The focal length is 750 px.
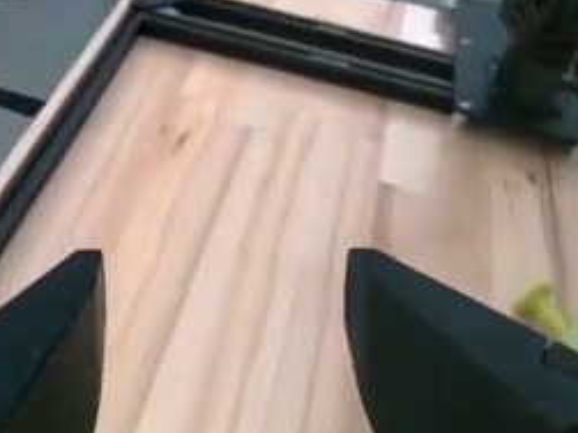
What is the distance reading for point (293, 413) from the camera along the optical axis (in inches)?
18.68

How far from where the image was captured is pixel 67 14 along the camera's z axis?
7.103 feet

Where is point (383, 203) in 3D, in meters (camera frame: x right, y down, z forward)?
(0.073, -0.011, 0.622)

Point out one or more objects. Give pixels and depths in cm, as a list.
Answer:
- table (295, 199): 60.5 cm

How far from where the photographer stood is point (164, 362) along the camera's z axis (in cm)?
47.8

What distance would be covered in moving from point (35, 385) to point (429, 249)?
0.546 meters

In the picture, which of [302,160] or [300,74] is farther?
[300,74]

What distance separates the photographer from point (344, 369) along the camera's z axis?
1.660ft

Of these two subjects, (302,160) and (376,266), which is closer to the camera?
(376,266)

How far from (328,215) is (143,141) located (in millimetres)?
163

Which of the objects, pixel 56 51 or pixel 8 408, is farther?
pixel 56 51

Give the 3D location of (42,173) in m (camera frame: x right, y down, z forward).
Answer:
(-0.191, -0.032, 0.555)

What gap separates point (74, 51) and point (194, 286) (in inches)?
67.24

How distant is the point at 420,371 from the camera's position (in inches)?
3.38

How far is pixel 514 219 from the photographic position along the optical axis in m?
0.641

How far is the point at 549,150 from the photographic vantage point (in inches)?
28.12

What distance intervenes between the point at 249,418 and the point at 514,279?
0.790 ft

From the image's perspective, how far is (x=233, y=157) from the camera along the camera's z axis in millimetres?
622
